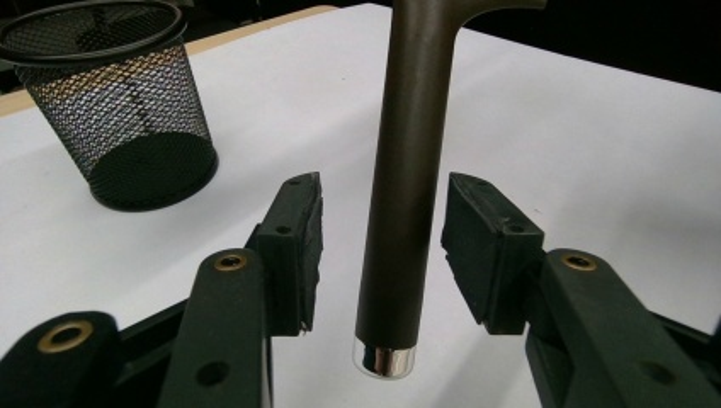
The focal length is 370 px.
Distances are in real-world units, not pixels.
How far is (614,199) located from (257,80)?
31.9cm

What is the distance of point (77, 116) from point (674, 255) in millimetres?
338

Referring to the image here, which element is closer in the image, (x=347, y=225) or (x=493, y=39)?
(x=347, y=225)

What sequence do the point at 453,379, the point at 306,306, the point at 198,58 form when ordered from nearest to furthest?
the point at 306,306 < the point at 453,379 < the point at 198,58

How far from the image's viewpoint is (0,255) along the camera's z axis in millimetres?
203

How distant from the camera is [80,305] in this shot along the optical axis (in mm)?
183

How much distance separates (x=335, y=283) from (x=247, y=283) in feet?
0.435

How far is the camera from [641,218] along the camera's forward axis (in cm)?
23.7

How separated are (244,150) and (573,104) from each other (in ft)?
0.988

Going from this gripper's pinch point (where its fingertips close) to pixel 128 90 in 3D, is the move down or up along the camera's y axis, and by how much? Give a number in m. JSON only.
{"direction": "up", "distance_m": 0.059}

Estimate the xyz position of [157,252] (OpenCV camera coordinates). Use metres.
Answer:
(-0.115, 0.027, 0.208)

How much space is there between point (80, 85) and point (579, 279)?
0.215 m

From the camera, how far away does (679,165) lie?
0.281 meters

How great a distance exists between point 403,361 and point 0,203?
10.83 inches

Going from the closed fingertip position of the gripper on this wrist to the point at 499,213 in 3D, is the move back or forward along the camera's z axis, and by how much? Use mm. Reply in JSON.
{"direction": "back", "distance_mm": 27}

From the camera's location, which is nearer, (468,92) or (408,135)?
(408,135)

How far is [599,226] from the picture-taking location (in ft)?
0.759

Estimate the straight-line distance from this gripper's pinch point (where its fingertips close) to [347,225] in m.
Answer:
0.117

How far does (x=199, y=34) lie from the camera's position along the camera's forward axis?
40.30 inches

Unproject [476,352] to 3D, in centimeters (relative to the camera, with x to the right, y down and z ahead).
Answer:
(5.4, 6.9, 17.0)

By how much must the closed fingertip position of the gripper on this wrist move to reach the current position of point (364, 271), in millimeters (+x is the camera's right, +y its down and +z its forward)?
(-9, 16, -13)

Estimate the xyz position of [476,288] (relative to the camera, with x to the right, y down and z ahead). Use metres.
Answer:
(0.028, 0.020, 0.089)

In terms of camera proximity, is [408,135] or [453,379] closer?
[408,135]

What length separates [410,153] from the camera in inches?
3.66

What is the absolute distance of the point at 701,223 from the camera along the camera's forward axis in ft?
0.772

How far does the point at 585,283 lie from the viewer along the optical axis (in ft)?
0.216

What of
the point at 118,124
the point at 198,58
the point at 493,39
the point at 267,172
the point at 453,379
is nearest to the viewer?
the point at 453,379
